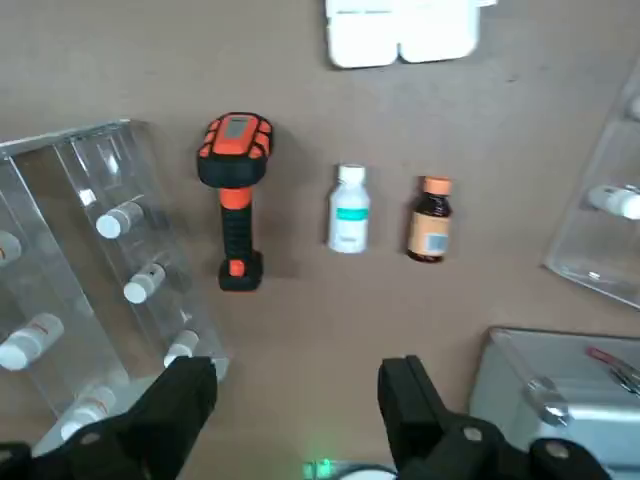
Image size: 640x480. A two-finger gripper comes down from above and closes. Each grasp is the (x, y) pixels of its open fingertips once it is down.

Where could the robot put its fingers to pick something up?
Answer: [[190, 163], [275, 148]]

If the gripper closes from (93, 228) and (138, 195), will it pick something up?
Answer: Yes

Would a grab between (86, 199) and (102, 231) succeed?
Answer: No

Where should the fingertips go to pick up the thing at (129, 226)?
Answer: [[108, 201], [135, 236]]

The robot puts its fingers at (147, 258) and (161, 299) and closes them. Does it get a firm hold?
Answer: Yes

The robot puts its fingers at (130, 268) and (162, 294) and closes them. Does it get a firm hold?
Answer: Yes

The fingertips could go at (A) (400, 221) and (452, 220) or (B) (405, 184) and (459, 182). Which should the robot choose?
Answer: A

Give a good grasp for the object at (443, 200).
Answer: [[402, 214], [452, 218]]

